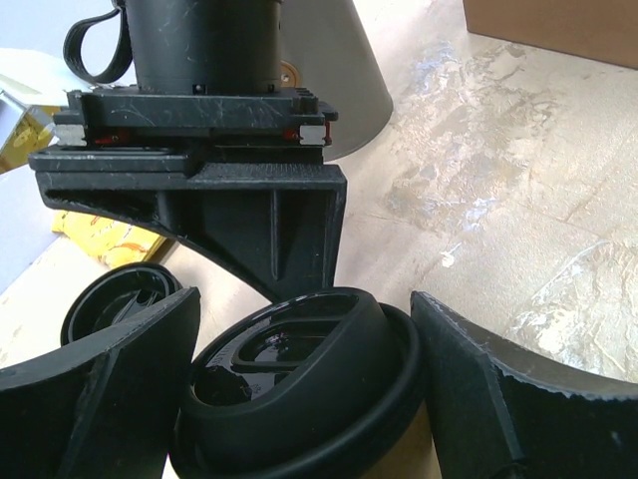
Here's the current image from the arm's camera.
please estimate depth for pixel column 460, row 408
109 mm
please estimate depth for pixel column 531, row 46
318 mm
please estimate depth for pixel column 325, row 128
142 mm
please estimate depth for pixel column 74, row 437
80 mm
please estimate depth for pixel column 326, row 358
96 mm
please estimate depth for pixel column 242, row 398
105 mm
